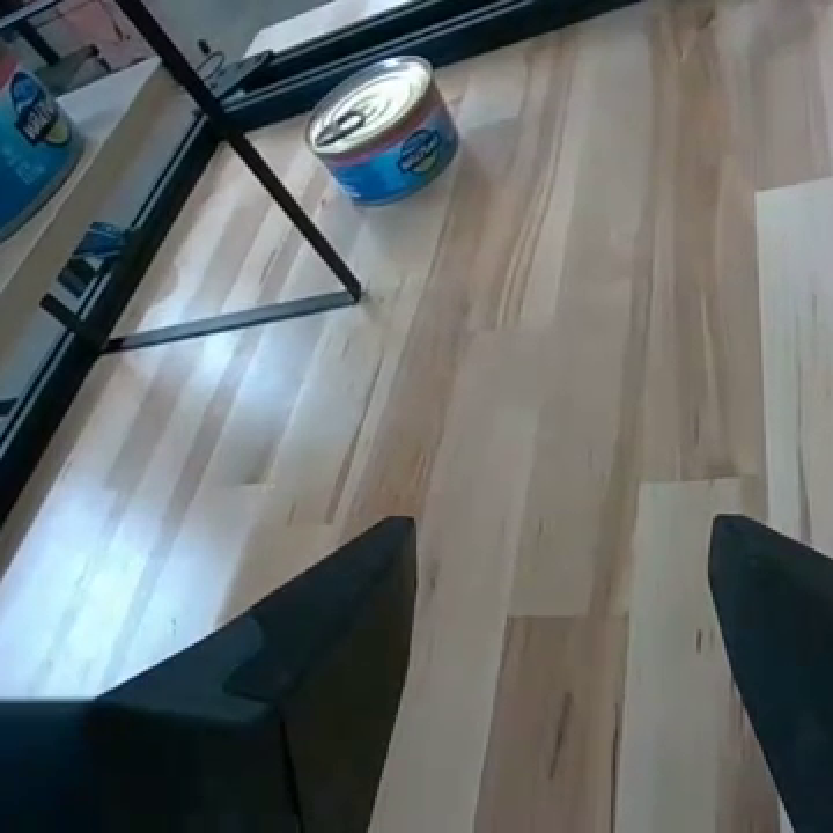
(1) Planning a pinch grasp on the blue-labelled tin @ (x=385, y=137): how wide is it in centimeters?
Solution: 7.5
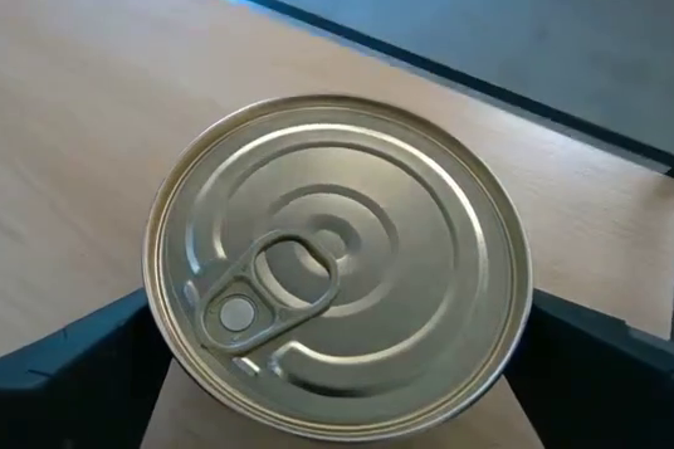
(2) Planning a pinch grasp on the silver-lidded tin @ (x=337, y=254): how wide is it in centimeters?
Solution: 8.0
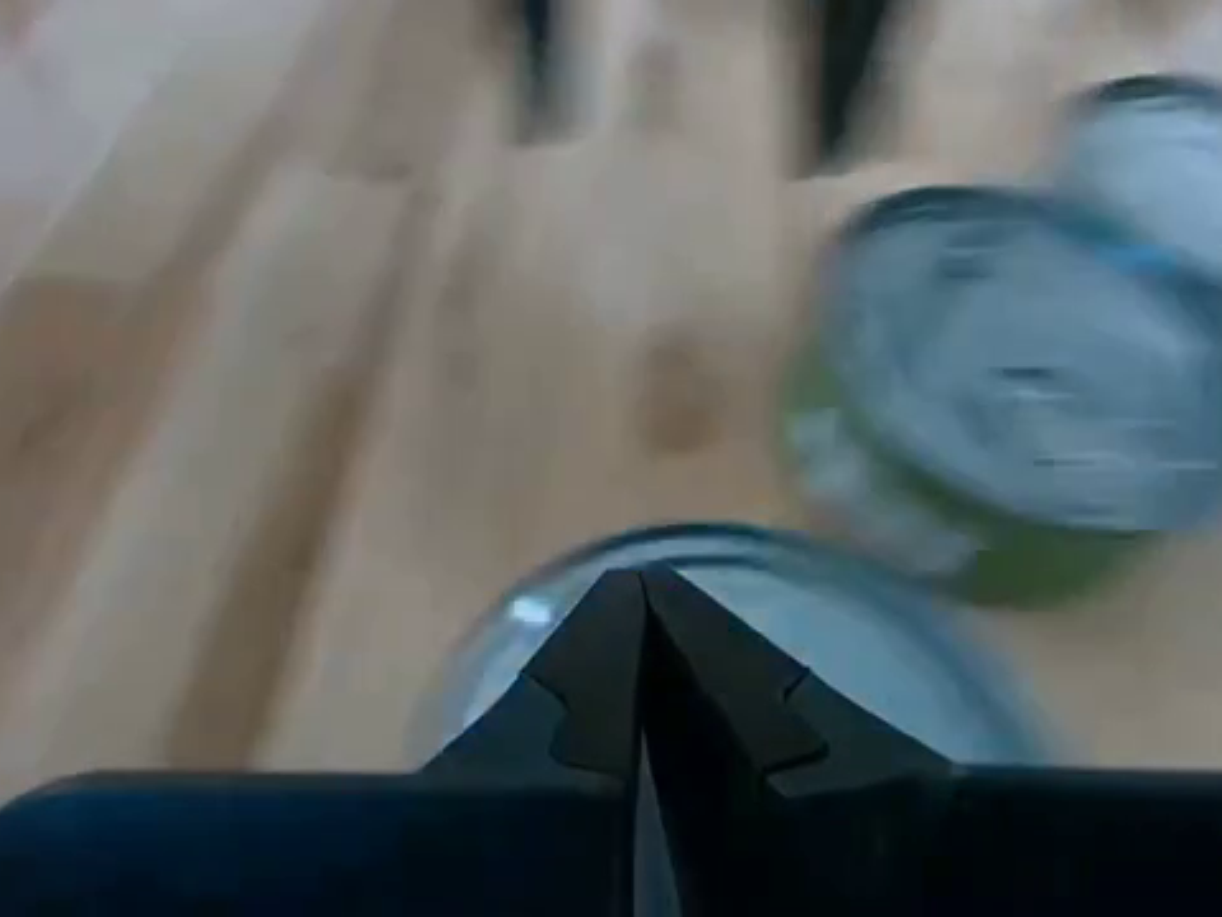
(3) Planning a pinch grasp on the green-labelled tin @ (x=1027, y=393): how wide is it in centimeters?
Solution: 7.7
